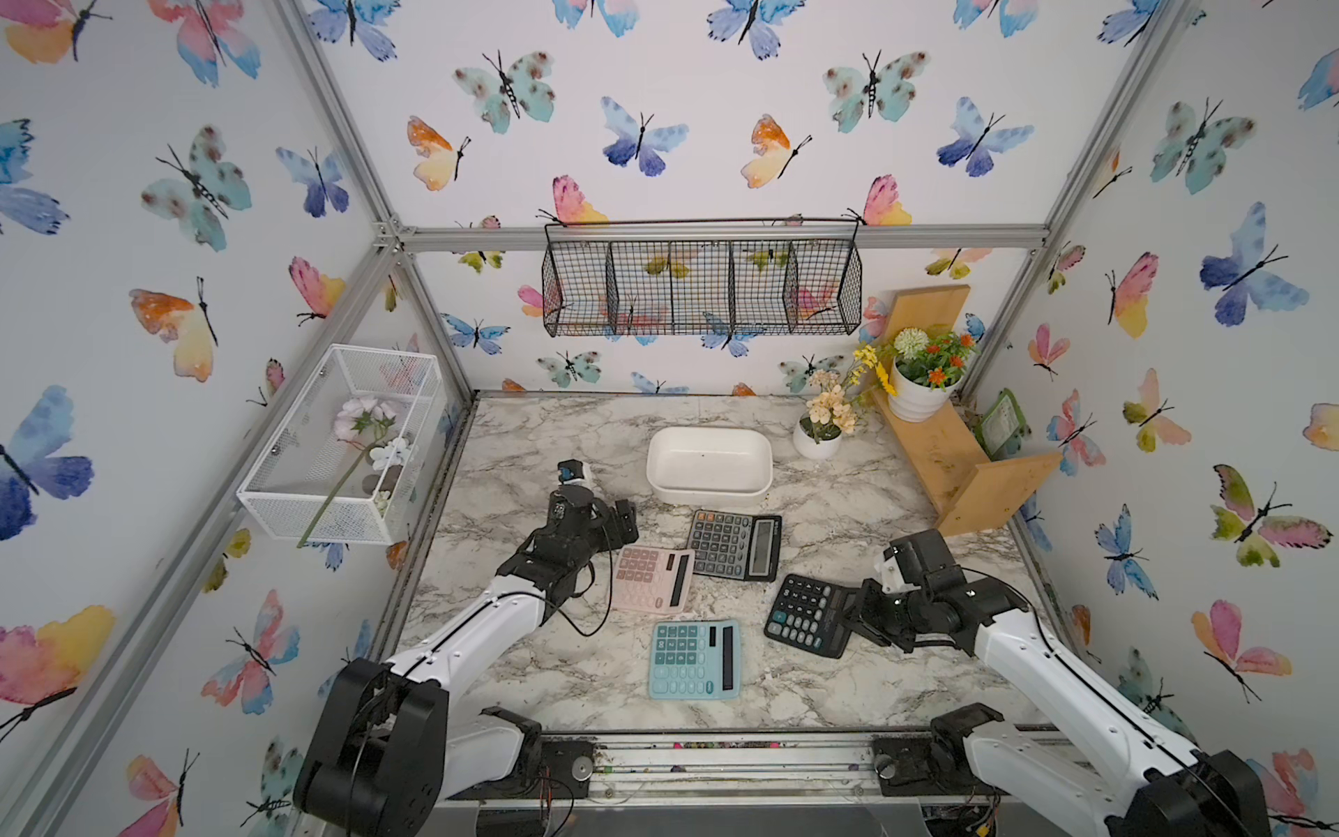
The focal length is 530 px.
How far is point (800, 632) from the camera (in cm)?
84.6
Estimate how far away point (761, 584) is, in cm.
93.4
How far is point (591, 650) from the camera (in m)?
0.865
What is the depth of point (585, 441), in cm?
115.2
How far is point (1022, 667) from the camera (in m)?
0.523
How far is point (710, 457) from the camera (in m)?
1.122
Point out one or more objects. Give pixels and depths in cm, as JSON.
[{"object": "dark grey calculator", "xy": [743, 545], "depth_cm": 96.3}, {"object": "teal calculator", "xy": [690, 660], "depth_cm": 83.4}, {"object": "white storage box", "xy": [688, 466], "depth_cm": 108.8}, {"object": "small white pot cream flowers", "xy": [826, 420], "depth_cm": 97.8}, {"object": "white pot orange flowers", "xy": [927, 367], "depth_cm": 99.9}, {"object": "wooden corner shelf", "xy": [971, 489], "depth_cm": 86.4}]
